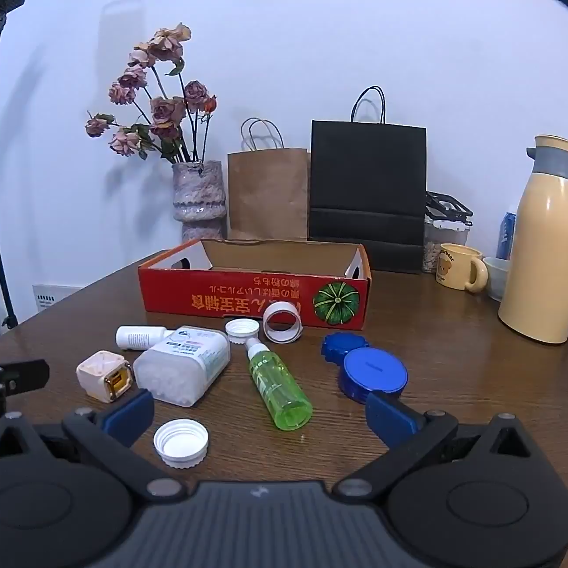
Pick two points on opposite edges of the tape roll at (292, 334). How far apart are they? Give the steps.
Actual size ≈ 5.1 cm
Edge pixels: (276, 302), (286, 343)
Size in pixels = √((286 − 276)² + (343 − 302)²) = 42 px
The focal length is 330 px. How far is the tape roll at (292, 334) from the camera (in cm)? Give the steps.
Distance = focal length × actual size / size in pixels = 330 × 5.1 / 42 = 40.1 cm
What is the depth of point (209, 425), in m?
0.266
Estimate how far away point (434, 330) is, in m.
0.414
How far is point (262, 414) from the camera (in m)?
0.278
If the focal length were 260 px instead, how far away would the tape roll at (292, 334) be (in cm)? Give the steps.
Distance = focal length × actual size / size in pixels = 260 × 5.1 / 42 = 31.6 cm
